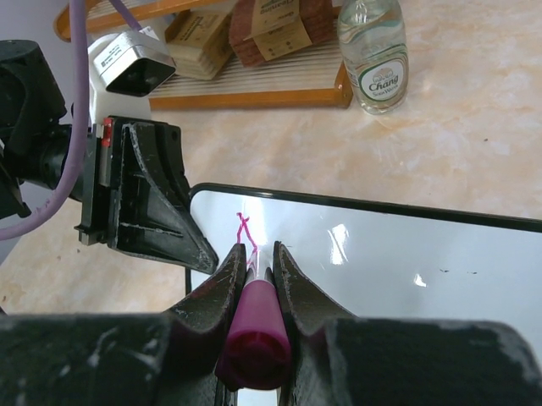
the spot at (511, 63) vs the spot at (218, 201) nearer ... the spot at (218, 201)
farther target (the spot at (320, 177), the spot at (417, 236)) ... the spot at (320, 177)
closer one (the spot at (140, 305), the spot at (163, 168)) ... the spot at (163, 168)
